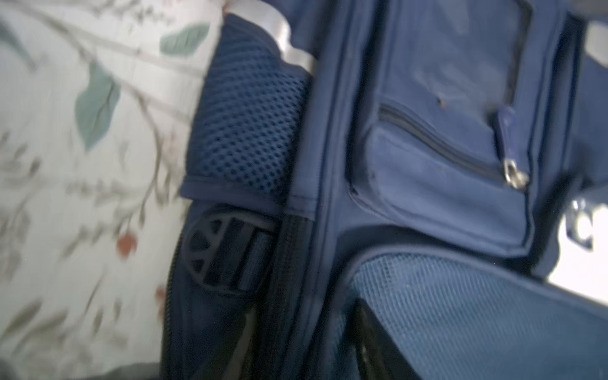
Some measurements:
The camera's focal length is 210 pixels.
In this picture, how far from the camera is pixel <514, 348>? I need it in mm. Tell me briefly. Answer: Looks like 121 mm.
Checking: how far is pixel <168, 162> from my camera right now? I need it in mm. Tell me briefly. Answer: Close to 106 mm.
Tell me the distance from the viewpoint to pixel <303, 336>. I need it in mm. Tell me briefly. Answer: Around 88 mm.
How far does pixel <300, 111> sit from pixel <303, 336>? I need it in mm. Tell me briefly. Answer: About 92 mm.
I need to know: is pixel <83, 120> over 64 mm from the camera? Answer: yes
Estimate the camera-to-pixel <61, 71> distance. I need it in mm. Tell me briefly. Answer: I'd estimate 97 mm.
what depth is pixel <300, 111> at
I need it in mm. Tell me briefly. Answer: I'd estimate 101 mm.
